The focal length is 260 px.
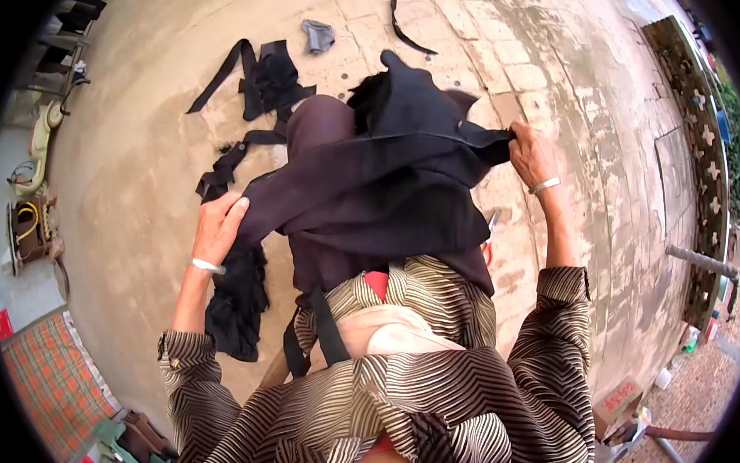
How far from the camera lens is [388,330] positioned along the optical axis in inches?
11.90

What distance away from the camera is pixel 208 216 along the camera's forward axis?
290 mm

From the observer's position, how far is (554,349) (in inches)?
8.77

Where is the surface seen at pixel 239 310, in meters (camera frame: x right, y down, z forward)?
(-0.478, 0.284, 0.816)

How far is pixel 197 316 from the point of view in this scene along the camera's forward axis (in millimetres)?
280

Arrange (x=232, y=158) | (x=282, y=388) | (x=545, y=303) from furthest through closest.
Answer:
(x=232, y=158) > (x=545, y=303) > (x=282, y=388)

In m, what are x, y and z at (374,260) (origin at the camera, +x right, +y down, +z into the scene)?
(0.007, 0.045, 0.401)

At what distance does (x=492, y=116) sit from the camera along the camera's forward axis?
740mm

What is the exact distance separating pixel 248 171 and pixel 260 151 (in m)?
0.077

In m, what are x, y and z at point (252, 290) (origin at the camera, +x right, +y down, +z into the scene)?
(-0.408, 0.202, 0.800)

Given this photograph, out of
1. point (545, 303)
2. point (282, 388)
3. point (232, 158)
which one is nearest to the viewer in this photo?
point (282, 388)

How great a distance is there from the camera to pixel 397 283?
0.336 m

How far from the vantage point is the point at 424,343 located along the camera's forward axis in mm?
304

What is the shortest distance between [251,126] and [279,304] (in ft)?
2.098

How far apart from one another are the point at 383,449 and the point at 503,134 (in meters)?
0.427

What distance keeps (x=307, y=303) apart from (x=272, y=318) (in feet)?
1.917

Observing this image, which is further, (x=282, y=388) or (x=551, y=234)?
(x=551, y=234)

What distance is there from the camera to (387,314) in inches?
12.69

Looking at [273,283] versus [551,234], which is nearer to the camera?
[551,234]

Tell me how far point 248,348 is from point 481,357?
0.921 meters

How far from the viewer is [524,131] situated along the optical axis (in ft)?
0.969

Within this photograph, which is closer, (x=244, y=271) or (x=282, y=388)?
(x=282, y=388)

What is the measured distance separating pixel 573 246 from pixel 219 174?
0.988 meters
